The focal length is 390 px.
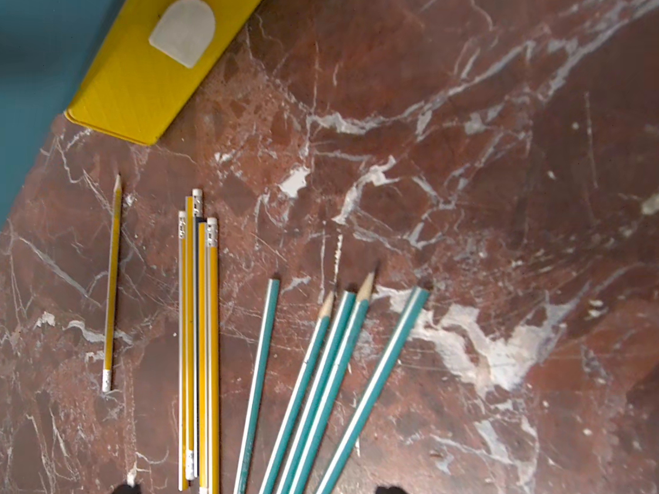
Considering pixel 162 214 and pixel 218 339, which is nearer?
pixel 218 339

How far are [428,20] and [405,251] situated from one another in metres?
0.11

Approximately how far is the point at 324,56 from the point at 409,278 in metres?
0.13

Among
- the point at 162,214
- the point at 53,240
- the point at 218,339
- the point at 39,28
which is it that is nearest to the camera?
the point at 39,28

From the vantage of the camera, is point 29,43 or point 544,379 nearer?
point 29,43

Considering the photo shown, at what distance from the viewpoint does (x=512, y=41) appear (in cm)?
19.5

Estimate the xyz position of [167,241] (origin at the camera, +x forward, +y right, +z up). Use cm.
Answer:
(29.4, -12.9, 0.4)

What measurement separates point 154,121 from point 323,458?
249 mm

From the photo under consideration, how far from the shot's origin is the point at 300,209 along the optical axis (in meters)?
0.24

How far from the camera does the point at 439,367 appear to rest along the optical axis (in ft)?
0.64

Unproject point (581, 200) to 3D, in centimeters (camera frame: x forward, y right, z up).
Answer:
(17.7, 9.5, 1.6)

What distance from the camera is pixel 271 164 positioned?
25.2cm

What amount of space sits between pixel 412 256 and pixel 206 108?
183mm

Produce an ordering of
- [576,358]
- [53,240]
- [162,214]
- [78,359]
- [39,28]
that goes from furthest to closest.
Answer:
[53,240] → [78,359] → [162,214] → [576,358] → [39,28]

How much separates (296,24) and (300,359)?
190 millimetres

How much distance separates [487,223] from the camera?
192 mm

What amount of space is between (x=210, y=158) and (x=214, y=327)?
0.11 meters

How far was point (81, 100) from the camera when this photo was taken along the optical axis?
0.24 m

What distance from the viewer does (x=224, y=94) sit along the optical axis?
278 millimetres

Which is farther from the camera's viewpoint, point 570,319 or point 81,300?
point 81,300

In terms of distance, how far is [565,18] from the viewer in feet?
0.61

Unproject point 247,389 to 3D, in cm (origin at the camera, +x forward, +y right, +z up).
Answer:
(24.5, -5.4, -8.6)

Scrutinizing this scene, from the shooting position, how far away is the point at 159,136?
0.30 meters
